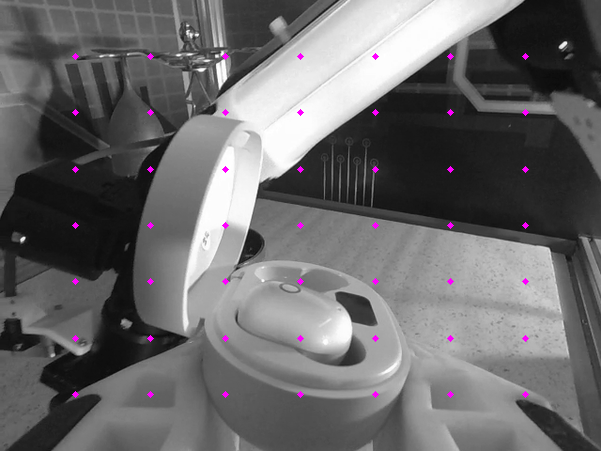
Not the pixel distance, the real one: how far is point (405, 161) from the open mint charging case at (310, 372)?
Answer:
69.7 centimetres
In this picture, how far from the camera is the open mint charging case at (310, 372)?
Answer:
5.4 centimetres
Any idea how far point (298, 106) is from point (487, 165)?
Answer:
54.8 centimetres
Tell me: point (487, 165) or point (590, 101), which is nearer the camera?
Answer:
point (590, 101)
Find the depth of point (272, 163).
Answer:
21.1 centimetres
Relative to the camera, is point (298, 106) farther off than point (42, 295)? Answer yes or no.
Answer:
no
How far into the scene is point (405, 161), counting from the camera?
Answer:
70.6 centimetres
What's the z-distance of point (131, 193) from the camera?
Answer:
24.6 centimetres
